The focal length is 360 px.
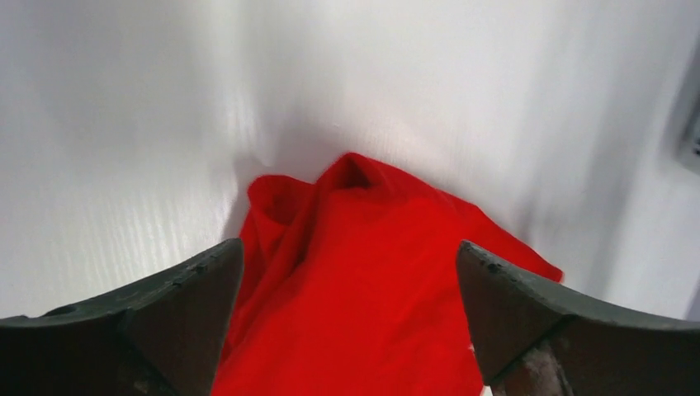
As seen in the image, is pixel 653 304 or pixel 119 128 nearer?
pixel 119 128

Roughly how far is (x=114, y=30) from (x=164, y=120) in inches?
1.75

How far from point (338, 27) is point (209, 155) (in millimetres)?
103

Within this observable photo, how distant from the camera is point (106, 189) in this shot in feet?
0.597

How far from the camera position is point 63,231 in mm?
180

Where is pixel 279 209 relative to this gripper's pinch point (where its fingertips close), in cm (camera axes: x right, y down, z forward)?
(-4.1, -1.4, 6.1)

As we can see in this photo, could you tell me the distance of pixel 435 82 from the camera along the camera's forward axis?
238 mm

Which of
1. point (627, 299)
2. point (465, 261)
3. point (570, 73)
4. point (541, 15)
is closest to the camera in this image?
point (465, 261)

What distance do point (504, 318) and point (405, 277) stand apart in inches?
6.10

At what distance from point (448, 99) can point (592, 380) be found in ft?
0.692

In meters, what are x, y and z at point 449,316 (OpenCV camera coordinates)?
(0.079, 0.093, 0.285)

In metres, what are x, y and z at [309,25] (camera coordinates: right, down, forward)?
(-0.024, -0.098, 0.196)

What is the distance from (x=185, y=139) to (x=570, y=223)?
34.6cm

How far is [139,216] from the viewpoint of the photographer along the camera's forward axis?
192mm

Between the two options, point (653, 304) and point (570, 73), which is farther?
point (653, 304)

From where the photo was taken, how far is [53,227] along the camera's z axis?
0.584 ft

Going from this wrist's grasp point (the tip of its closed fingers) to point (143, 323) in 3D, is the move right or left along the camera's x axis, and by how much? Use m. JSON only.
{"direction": "left", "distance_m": 0.044}

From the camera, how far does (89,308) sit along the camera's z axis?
7.7 cm

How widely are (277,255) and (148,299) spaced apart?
126 millimetres

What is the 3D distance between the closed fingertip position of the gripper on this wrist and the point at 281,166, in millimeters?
87

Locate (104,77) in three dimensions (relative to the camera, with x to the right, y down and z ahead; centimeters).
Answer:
(-11.8, -6.0, 16.7)

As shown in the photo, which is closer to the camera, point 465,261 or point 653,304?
point 465,261

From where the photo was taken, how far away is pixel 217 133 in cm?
19.5

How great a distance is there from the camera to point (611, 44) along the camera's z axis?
11.48 inches

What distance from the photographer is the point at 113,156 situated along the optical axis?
7.04 inches

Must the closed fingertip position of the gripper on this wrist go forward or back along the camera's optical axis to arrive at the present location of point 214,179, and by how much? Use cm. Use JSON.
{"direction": "forward", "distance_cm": 5.2}

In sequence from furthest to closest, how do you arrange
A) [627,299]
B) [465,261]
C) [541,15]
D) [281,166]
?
1. [627,299]
2. [541,15]
3. [281,166]
4. [465,261]
